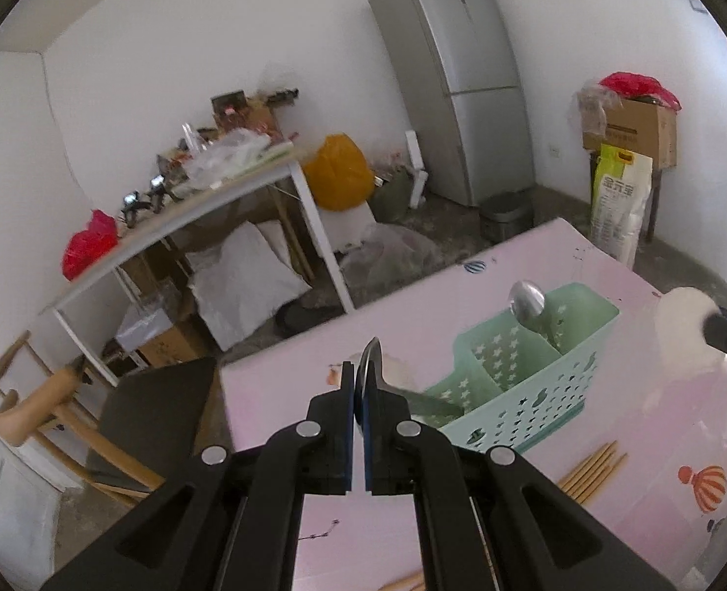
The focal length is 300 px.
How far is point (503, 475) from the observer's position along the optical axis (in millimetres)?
59

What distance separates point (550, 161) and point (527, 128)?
0.27 meters

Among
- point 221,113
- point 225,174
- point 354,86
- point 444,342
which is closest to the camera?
point 444,342

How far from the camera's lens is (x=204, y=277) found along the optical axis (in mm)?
1189

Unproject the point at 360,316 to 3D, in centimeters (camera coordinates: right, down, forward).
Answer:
(-0.4, 3.5, 50.2)

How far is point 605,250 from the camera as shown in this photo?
0.97 m

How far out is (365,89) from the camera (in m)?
1.72

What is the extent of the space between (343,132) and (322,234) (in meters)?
1.31

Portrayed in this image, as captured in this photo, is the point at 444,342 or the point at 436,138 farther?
the point at 436,138

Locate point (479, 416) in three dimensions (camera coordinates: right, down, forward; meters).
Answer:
(0.073, 0.075, 0.168)

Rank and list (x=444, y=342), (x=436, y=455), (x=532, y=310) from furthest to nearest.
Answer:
(x=444, y=342), (x=532, y=310), (x=436, y=455)

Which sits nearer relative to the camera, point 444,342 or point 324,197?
point 444,342

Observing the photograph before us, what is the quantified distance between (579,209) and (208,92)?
2.47 meters

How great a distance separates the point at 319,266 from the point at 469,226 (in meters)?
0.90

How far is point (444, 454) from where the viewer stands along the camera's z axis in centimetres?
6.8

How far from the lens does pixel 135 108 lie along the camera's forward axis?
1308 mm

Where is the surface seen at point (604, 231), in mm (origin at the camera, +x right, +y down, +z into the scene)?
(1021, -272, 957)

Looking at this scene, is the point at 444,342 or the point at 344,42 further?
the point at 344,42

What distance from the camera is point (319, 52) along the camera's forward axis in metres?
1.51

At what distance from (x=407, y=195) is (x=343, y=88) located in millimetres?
879

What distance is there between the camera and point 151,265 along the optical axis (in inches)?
56.43

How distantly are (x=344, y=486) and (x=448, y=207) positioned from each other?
2025 mm

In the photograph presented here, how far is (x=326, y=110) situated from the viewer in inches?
68.27
